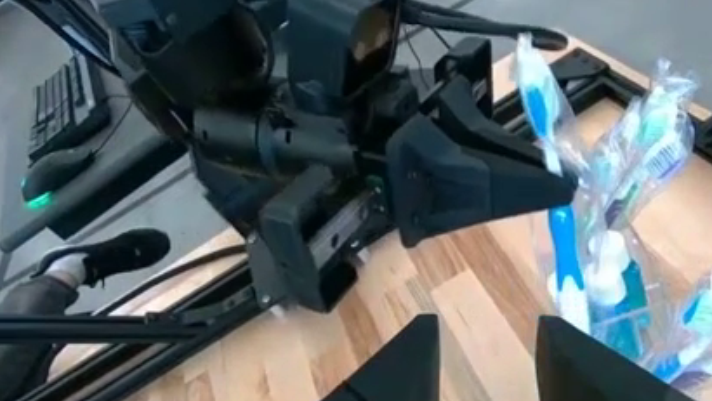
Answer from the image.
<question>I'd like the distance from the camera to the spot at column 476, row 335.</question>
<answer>457 mm</answer>
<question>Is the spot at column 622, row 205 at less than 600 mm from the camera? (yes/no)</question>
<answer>Yes</answer>
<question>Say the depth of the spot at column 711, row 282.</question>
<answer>207 mm</answer>
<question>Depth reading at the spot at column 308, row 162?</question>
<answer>279 mm</answer>
